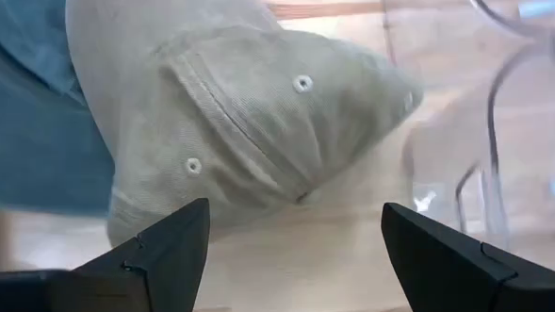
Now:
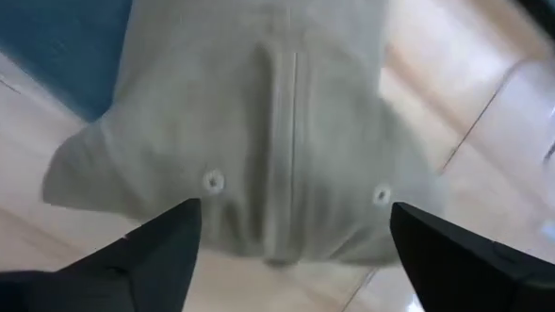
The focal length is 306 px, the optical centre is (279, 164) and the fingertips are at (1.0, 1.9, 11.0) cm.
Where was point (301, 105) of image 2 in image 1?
[205, 74]
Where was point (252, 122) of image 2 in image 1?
[184, 109]
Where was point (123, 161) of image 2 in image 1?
[138, 201]
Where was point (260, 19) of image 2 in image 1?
[152, 54]
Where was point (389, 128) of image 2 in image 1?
[279, 42]
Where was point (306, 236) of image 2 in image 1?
[283, 153]
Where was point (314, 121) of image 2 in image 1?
[220, 76]
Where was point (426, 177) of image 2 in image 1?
[333, 48]
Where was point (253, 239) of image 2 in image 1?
[249, 182]
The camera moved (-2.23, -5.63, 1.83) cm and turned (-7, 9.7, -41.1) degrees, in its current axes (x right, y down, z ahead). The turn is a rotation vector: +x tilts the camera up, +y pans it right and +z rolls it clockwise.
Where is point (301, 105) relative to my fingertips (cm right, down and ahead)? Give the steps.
In image 1: (205, 74)
Lens distortion: small
Without the rotation = (205, 74) rotated by (7, -9.7, 41.1) degrees = (247, -18)
Shift in y = -18 - 105 = -123 px
Pixels from centre = -18 - 164 = -182 px
Depth = (focal length * move down - pixels from centre * move ahead) / shift = (306 * (-5.63) - (-182) * 1.83) / (-123) = (-1722.78 - (-333.06)) / (-123) = -1389.72 / (-123) = 11.3 cm
Right of the camera = (x - centre x) * depth / focal length = (301 - 279) * 11.3 / 306 = 0.8 cm
Down from the camera = (y - centre y) * depth / focal length = (105 - 164) * 11.3 / 306 = -2.2 cm
From the fingertips = (right, down, depth) - fingertips = (0.8, -2.2, 11.3) - (1.0, 1.9, 11.0) = (-0.2, -4.1, 0.3) cm
Between the fingers? no
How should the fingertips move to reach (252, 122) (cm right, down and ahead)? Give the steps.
In image 1: (184, 109)
Lens distortion: small
Without the rotation = (184, 109) rotated by (7, -9.7, 41.1) degrees = (204, -5)
Shift in y = -5 - 122 = -127 px
Pixels from centre = -5 - 164 = -169 px
Depth = (focal length * move down - pixels from centre * move ahead) / shift = (306 * (-5.63) - (-169) * 1.83) / (-127) = (-1722.78 - (-309.27)) / (-127) = -1413.51 / (-127) = 11.1 cm
Right of the camera = (x - centre x) * depth / focal length = (252 - 279) * 11.1 / 306 = -1.0 cm
Down from the camera = (y - centre y) * depth / focal length = (122 - 164) * 11.1 / 306 = -1.5 cm
From the fingertips = (right, down, depth) - fingertips = (-1.0, -1.5, 11.1) - (1.0, 1.9, 11.0) = (-2.0, -3.4, 0.1) cm
Between the fingers? no
